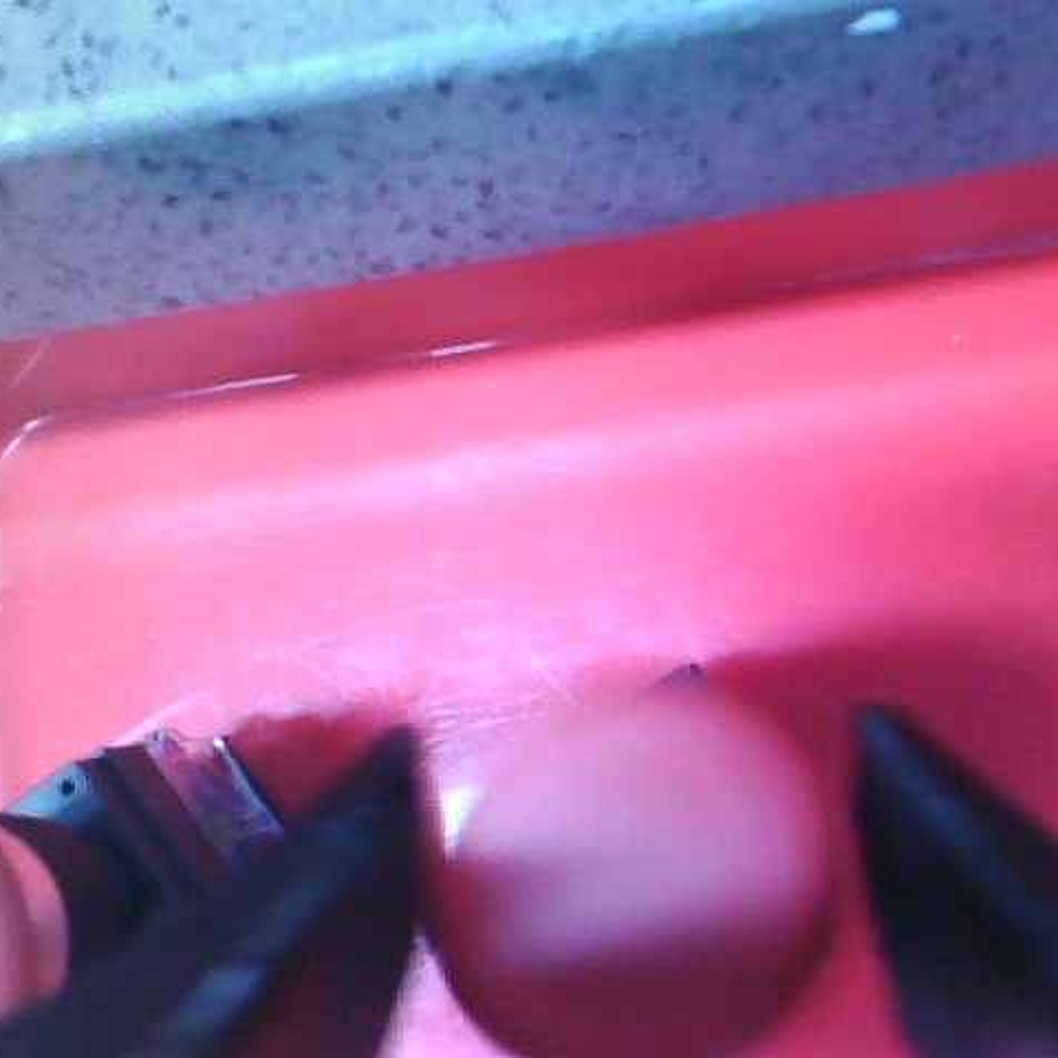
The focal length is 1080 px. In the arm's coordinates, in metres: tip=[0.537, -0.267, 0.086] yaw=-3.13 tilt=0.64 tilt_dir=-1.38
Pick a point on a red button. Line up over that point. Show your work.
Red button: at (633, 867)
Where the gripper would land: (651, 798)
Error right in the picture ~ 0.002 m
Error up in the picture ~ -0.006 m
Picture right, in the arm's axes = (cos(yaw), sin(yaw)) = (cos(-3.13), sin(-3.13)) = (-1.000, -0.012)
Picture up, in the arm's axes = (-sin(yaw), cos(yaw)) = (0.012, -1.000)
Move = error right * picture right + error up * picture up = 0.002 * (-1.000, -0.012) + (-0.006) * (0.012, -1.000) = (-0.002, 0.006) m
Target = tip + move = (0.537, -0.267) + (-0.002, 0.006) = (0.535, -0.261) m
Length of the move = sqrt((-0.002)**2 + 0.006**2) = 0.006 m
Lined up before the move (within 0.02 m)? 0.006 < 0.02, so yes
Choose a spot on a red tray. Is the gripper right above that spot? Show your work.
Red tray: at (814, 488)
Where the gripper would land: (651, 798)
Error right in the picture ~ 0.022 m
Error up in the picture ~ 0.048 m
Picture right, in the arm's axes = (cos(yaw), sin(yaw)) = (cos(-3.13), sin(-3.13)) = (-1.000, -0.012)
Picture up, in the arm's axes = (-sin(yaw), cos(yaw)) = (0.012, -1.000)
Move = error right * picture right + error up * picture up = 0.022 * (-1.000, -0.012) + 0.048 * (0.012, -1.000) = (-0.021, -0.048) m
Target = tip + move = (0.537, -0.267) + (-0.021, -0.048) = (0.516, -0.315) m
Length of the move = sqrt((-0.021)**2 + (-0.048)**2) = 0.052 m
Lined up (within 0.02 m)? 0.052 >= 0.02, so no
